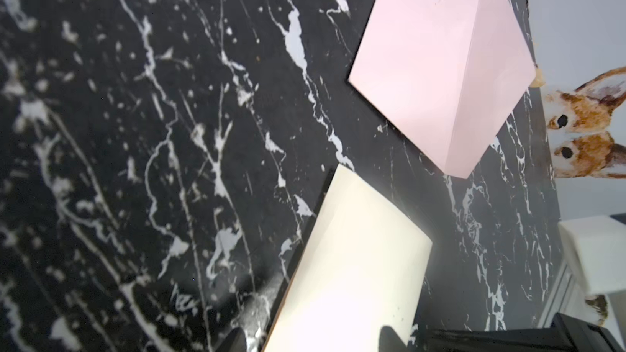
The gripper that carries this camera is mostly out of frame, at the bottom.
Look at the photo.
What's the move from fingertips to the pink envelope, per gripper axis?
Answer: 10.5 centimeters right, then 8.0 centimeters up, then 16.7 centimeters forward
